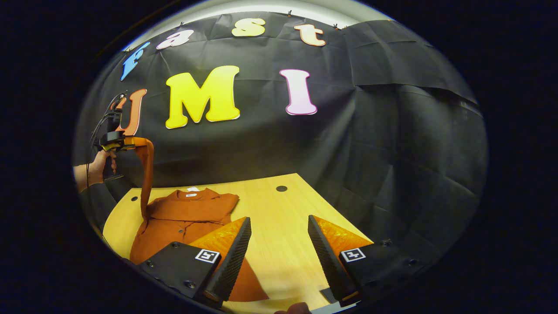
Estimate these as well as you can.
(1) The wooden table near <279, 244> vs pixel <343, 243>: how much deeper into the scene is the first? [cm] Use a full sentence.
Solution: The range offset of the wooden table near <279, 244> beyond pixel <343, 243> is 25.4 centimeters.
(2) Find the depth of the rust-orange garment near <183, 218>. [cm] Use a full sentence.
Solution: From the lens, the rust-orange garment near <183, 218> is about 39.3 centimeters away.
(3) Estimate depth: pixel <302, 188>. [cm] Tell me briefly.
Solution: The range from the camera to pixel <302, 188> is 66.2 centimeters.
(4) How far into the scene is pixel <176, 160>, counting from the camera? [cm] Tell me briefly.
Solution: The z-distance from the camera to pixel <176, 160> is 54.5 centimeters.
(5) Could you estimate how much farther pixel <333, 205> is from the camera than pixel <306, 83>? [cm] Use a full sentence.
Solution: The depth of pixel <333, 205> minus the depth of pixel <306, 83> comes out to 40.9 centimeters.
